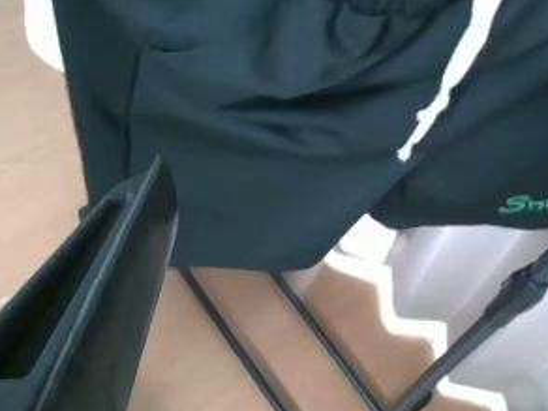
The camera's distance to pixel (0, 36) comes out to 174 cm.
Of pixel (154, 391) and pixel (29, 181), nearest the camera position is pixel (154, 391).
Pixel (147, 402) is at a depth of 123 cm.
Compared with pixel (383, 269), pixel (42, 141) is farther from the lens by 24 cm.
The 3D distance between pixel (42, 141) and pixel (147, 402) comes to 71 cm.
